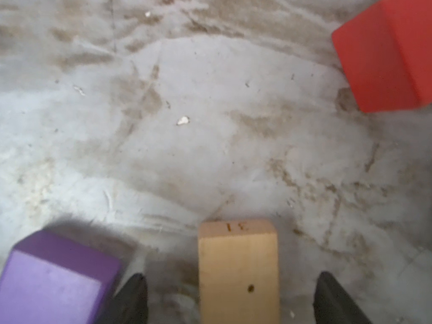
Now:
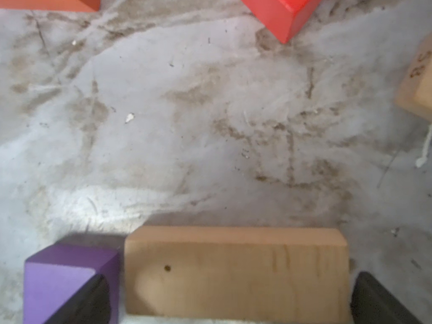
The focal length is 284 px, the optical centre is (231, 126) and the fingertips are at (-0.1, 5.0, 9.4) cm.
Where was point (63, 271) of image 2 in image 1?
[56, 271]
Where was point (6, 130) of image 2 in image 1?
[25, 76]
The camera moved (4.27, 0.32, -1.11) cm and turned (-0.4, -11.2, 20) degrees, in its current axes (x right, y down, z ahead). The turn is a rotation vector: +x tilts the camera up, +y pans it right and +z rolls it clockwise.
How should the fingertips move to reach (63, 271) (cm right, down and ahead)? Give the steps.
Same point in image 1: (56, 271)
Lens distortion: small
Corrected for the turn = (56, 271) rotated by (0.4, 11.2, -20) degrees = (177, 296)
Parallax in x = 177 − 63 = 114 px
Pixels from centre = 177 − 231 = -54 px
Depth = (focal length × move right − pixels from centre × move ahead) / parallax = (284 × 4.27 − (-54) × (-1.11)) / 114 = (1212.68 − 59.94) / 114 = 1152.74 / 114 = 10.1 cm
Right of the camera ≈ -6.0 cm
Down from the camera ≈ 4.8 cm
From the fingertips = (right, down, depth) − fingertips = (-6.0, 4.8, 10.1) − (-0.1, 5.0, 9.4) = (-5.9, -0.2, 0.7) cm
Between the fingers? no
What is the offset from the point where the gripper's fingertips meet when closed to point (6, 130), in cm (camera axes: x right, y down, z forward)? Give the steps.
Same point in image 1: (25, 76)
Lens distortion: small
Corrected for the turn = (25, 76) rotated by (0.4, 11.2, -20) degrees = (95, 136)
Parallax in x = 95 − 6 = 89 px
Pixels from centre = 95 − 231 = -136 px
Depth = (focal length × move right − pixels from centre × move ahead) / parallax = (284 × 4.27 − (-136) × (-1.11)) / 89 = (1212.68 − 150.96) / 89 = 1061.72 / 89 = 11.9 cm
Right of the camera = (x − centre x) × depth / focal length = (6 − 231) × 11.9 / 284 = -9.4 cm
Down from the camera = (y − centre y) × depth / focal length = (130 − 126) × 11.9 / 284 = 0.2 cm
From the fingertips = (right, down, depth) − fingertips = (-9.4, 0.2, 11.9) − (-0.1, 5.0, 9.4) = (-9.3, -4.8, 2.5) cm
Between the fingers? no
